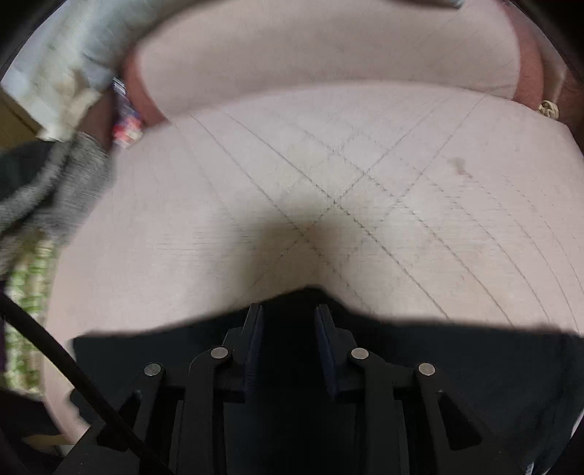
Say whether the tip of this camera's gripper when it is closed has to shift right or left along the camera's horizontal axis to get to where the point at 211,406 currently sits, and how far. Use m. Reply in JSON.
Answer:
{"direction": "left", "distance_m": 0.024}

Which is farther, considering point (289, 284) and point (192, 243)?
point (192, 243)

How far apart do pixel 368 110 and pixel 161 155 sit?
10.00 inches

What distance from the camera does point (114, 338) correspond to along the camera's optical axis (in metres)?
0.154

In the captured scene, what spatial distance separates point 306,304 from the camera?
0.125m

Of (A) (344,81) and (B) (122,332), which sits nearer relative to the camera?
(B) (122,332)

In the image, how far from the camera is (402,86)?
18.3 centimetres

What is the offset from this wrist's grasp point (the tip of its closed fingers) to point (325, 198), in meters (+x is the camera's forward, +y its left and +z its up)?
(0.019, -0.023, 0.070)

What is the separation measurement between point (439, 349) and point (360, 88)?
0.255 metres

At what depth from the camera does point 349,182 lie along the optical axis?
148mm

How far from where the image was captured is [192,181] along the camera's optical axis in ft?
0.645

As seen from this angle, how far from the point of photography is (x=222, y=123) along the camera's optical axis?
231 millimetres

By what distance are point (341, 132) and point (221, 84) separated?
9.08 inches

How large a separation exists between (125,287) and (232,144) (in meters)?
0.176

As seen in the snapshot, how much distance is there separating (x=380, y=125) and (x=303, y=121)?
0.235 feet

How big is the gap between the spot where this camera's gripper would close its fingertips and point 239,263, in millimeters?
47

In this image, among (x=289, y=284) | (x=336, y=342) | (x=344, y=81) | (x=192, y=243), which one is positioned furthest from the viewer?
(x=344, y=81)

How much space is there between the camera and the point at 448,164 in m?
0.131

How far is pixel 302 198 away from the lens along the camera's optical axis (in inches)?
6.02

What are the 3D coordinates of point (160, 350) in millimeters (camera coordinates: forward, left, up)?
(136, 96, -75)

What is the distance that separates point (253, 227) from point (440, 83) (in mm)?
286

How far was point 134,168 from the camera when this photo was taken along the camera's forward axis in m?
0.262

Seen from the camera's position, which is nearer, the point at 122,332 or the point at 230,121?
the point at 122,332

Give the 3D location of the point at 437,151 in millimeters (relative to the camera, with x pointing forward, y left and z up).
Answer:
(138, -117, 77)

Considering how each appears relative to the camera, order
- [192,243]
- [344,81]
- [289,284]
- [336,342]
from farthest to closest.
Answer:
[344,81] → [192,243] → [289,284] → [336,342]

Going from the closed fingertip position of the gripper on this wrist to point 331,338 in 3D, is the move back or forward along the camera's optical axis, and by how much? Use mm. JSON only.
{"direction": "back", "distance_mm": 42}

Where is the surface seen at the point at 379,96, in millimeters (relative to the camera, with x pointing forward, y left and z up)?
(182, -95, 158)
